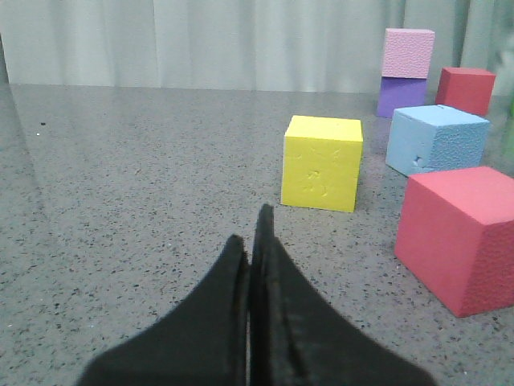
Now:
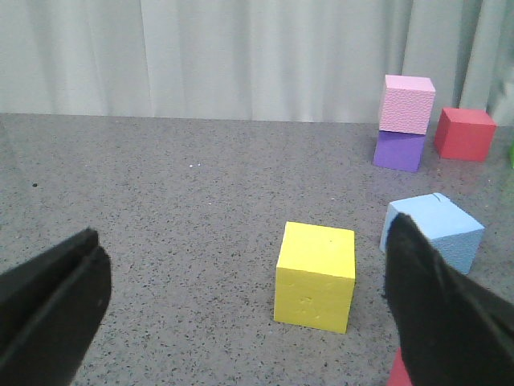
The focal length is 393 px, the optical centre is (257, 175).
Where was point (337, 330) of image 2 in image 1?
[345, 210]
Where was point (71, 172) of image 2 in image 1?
[79, 117]
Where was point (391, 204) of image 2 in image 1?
[395, 111]
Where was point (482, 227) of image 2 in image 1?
[487, 123]
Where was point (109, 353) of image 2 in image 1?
[115, 222]
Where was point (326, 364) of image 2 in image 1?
[335, 231]
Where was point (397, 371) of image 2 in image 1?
[407, 204]
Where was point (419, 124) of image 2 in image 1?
[420, 68]
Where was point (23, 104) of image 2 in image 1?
[34, 75]
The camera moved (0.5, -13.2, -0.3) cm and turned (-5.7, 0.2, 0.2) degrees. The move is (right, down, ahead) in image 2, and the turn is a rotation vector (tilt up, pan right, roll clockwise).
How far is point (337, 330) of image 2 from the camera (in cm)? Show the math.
In image 1: (345, 210)
Lens distortion: small
With the camera's turn undone = (345, 210) rotated by (5.7, -0.2, -0.2) degrees = (343, 170)
Parallax in y = 170 − 330 = -160 px
Pixels from centre = 170 − 175 = -5 px
Depth = (focal length × move down − pixels from centre × move ahead) ÷ parallax = (393 × (-13.2) − (-5) × (-0.3)) ÷ (-160) = (-5187.6 − 1.5) ÷ (-160) = -5189.1 ÷ (-160) = 32.4 cm
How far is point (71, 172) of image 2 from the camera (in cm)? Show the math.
In image 1: (79, 117)
Lens distortion: small
With the camera's turn undone = (79, 117) rotated by (5.7, -0.2, -0.2) degrees = (73, 77)
Parallax in y = 77 − 172 = -95 px
Pixels from centre = 77 − 175 = -98 px
Depth = (focal length × move down − pixels from centre × move ahead) ÷ parallax = (393 × (-13.2) − (-98) × (-0.3)) ÷ (-95) = (-5187.6 − 29.4) ÷ (-95) = -5217 ÷ (-95) = 54.9 cm
